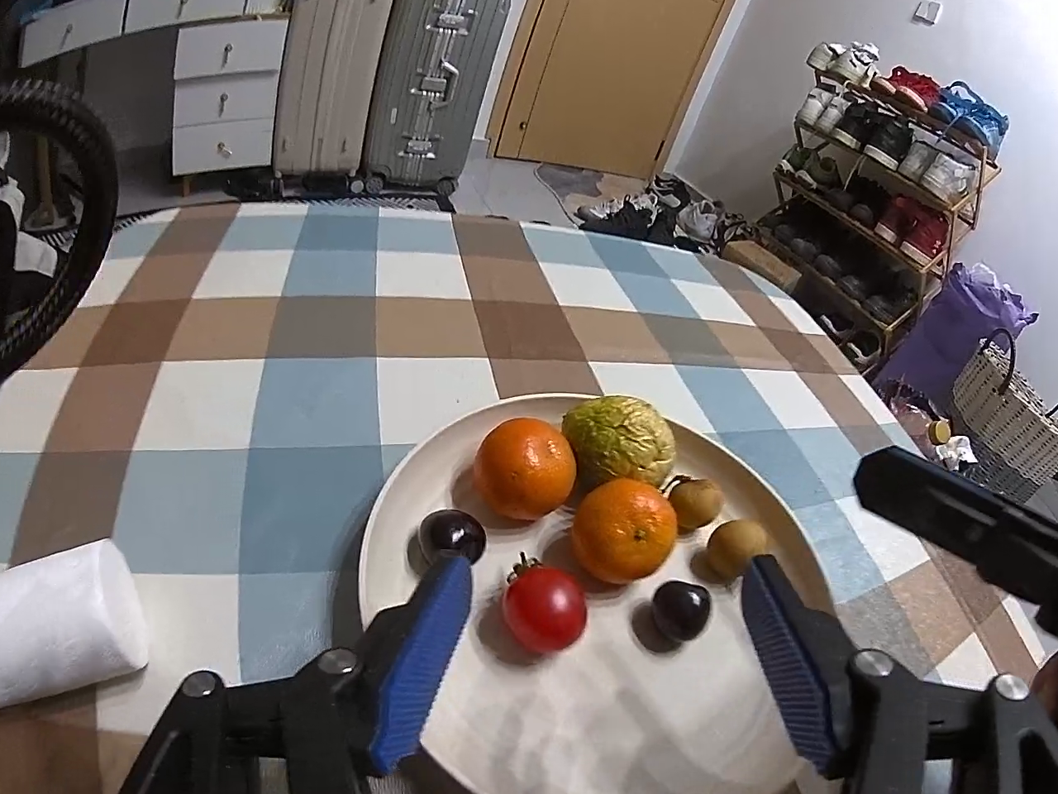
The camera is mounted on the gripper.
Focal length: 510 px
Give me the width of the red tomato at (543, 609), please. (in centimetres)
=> 3.4 cm
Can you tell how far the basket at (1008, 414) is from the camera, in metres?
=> 0.893 m
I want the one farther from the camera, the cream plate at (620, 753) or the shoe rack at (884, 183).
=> the shoe rack
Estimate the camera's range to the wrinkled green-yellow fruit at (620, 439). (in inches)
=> 9.2 in
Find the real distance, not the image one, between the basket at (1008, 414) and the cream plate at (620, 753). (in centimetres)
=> 117.7 cm
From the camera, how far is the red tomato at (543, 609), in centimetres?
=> 18.0 cm
